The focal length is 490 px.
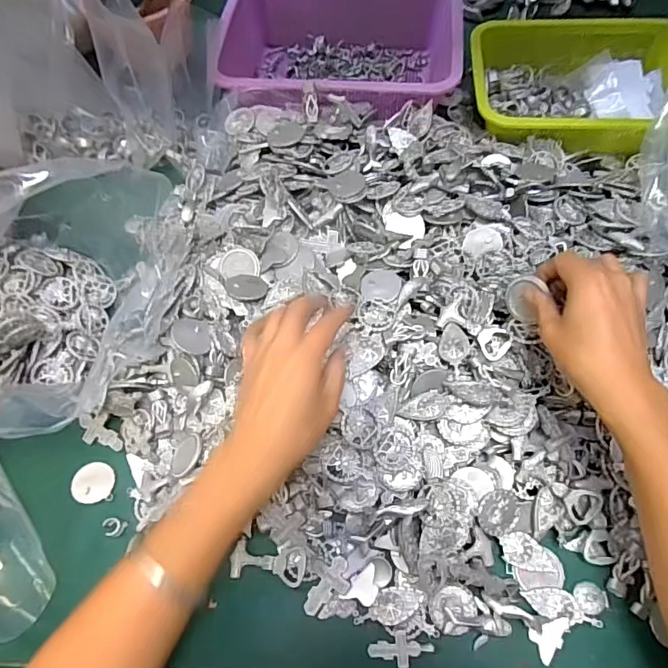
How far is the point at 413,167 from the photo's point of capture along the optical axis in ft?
1.649

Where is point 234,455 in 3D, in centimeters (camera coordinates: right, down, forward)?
(-6.3, 7.8, 30.7)

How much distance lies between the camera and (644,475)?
29.8cm

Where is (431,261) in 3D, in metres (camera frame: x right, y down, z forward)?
(0.092, -0.068, 0.462)

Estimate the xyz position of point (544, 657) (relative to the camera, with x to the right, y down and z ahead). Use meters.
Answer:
(0.159, 0.244, 0.346)

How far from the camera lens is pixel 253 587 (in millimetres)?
383

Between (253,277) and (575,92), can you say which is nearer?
(253,277)

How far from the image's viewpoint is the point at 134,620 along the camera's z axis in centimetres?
28.2

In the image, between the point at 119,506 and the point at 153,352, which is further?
the point at 153,352

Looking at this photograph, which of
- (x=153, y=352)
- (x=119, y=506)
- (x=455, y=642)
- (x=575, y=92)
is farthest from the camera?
(x=575, y=92)

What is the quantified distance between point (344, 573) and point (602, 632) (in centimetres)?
20.1

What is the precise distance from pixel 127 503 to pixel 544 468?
0.358 meters

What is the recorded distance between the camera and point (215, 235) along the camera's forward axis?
504 millimetres

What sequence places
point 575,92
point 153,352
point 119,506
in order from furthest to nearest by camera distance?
point 575,92
point 153,352
point 119,506

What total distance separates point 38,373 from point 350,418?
0.995 feet

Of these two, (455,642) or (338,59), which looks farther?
(338,59)

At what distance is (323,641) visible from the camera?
36.2cm

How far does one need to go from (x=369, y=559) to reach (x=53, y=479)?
0.931ft

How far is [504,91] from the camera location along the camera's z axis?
0.592 meters

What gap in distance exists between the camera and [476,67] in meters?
0.590

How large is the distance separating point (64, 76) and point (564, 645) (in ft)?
2.557

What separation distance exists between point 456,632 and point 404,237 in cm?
34.5

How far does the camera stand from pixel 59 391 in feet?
1.528
